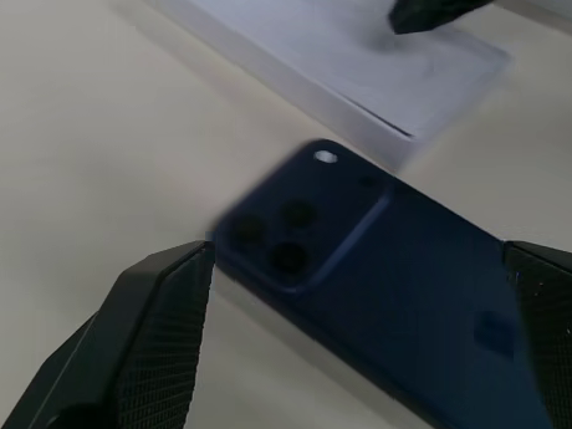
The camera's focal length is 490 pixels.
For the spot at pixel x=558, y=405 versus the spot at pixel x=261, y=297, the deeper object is the spot at pixel x=261, y=297.
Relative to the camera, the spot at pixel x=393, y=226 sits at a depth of 19 centimeters.
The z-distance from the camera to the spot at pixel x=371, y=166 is 20 centimeters.
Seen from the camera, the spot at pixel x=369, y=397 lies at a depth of 15 centimeters.
